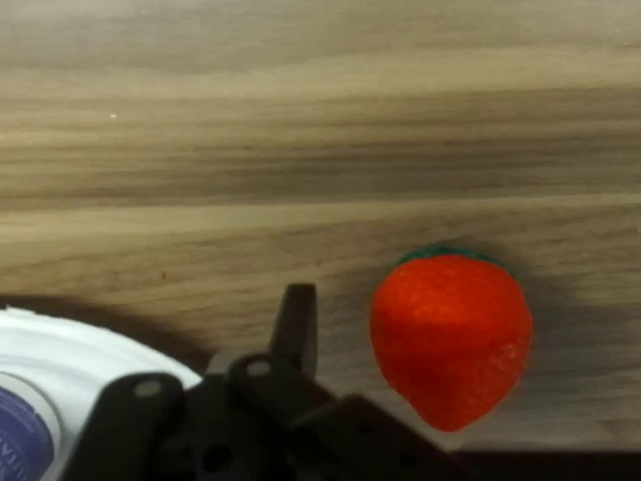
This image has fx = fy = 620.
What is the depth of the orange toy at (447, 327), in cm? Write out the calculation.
Physical span ≈ 4.5 cm
Opposite edges: (391, 270), (510, 391)
Span in pixels = sqrt((510 - 391)^2 + (391 - 270)^2) = 170 px
Depth = focal length * physical span / span in pixels = 620 * 4.5 / 170 = 16.4 cm
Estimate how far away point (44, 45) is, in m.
0.173
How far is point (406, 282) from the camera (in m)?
0.164
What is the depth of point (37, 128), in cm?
18.0
